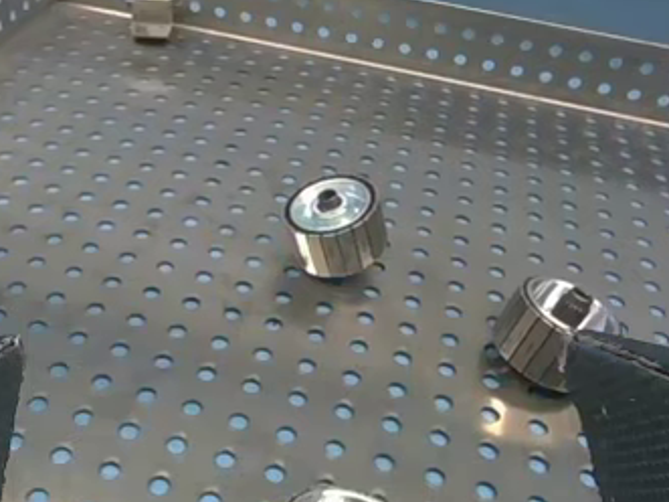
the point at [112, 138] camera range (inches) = 14
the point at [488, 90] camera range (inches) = 18
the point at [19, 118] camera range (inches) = 14
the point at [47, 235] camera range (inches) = 12
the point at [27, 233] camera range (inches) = 12
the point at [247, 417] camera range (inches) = 10
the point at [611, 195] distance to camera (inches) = 16
